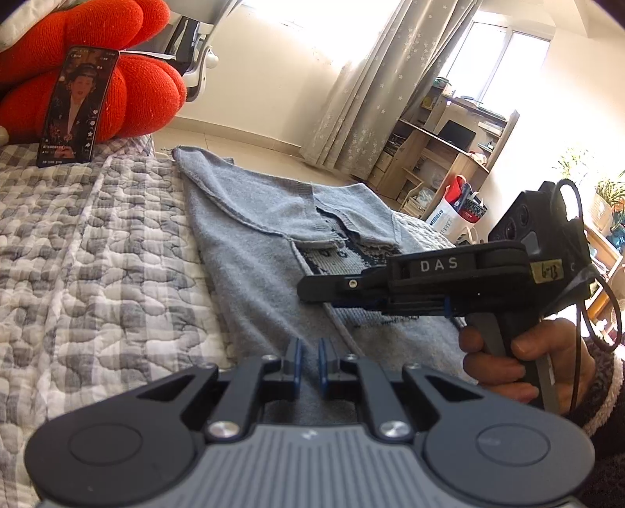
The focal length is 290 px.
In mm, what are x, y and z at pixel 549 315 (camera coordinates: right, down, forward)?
(171, 28, 152)

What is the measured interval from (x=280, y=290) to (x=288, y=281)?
0.013 m

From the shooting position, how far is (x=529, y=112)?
142.4 cm

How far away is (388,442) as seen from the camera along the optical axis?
5.5 centimetres

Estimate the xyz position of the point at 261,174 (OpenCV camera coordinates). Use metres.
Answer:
(-0.060, -0.129, 0.355)

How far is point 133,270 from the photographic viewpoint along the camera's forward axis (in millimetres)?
164

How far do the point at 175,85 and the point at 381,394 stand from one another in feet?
1.738

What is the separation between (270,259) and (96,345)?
0.139m

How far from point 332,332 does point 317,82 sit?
2.367 meters

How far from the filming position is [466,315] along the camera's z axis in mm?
174

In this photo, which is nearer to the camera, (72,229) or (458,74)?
(72,229)

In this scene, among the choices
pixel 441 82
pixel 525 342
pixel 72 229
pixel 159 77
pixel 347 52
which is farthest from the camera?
pixel 441 82

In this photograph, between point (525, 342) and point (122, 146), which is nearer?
point (525, 342)

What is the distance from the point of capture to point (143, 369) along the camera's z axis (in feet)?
0.389

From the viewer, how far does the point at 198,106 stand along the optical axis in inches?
69.02

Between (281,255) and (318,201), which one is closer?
(281,255)

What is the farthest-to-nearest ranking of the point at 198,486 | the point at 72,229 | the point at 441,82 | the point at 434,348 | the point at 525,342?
the point at 441,82 → the point at 434,348 → the point at 72,229 → the point at 525,342 → the point at 198,486

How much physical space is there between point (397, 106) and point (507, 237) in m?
2.427

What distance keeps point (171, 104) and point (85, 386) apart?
41.0 centimetres

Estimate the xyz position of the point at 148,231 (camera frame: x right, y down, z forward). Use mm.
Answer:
(-123, -33, 200)

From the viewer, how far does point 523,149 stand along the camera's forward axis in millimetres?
1496

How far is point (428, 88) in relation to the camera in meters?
2.151

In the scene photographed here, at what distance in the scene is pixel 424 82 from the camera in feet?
6.880
